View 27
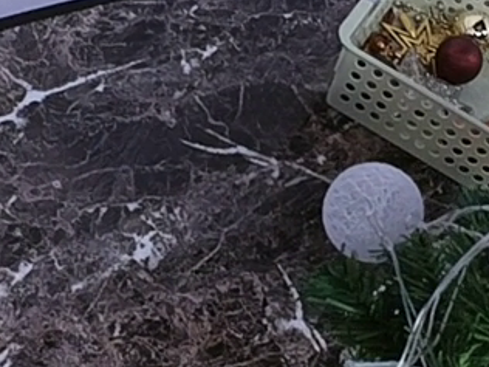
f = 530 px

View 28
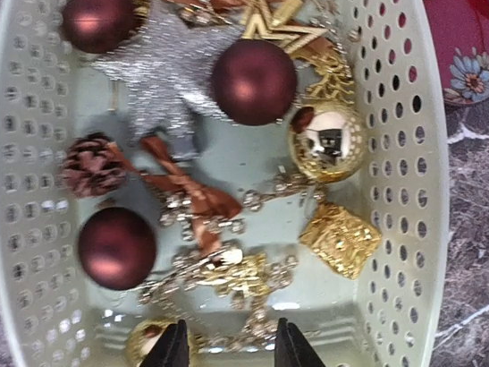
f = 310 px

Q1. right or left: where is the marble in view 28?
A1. Right.

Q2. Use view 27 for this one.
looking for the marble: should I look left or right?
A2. Left.

